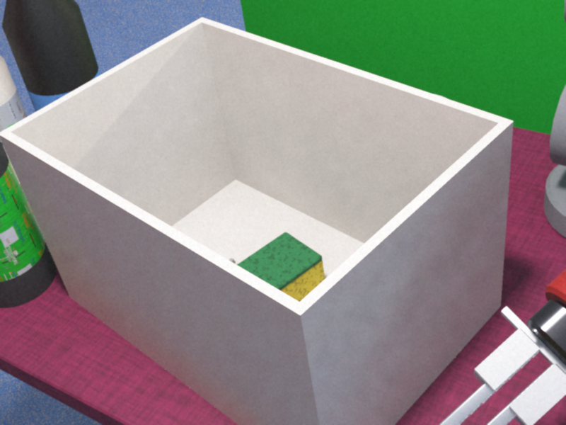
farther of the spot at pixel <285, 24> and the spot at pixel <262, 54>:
the spot at pixel <285, 24>
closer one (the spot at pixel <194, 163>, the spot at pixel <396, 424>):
the spot at pixel <396, 424>
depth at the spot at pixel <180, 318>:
662 mm
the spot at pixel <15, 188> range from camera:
814 mm
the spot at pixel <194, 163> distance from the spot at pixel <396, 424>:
394 mm
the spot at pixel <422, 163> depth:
729 mm
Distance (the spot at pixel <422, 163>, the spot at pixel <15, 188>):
416 mm
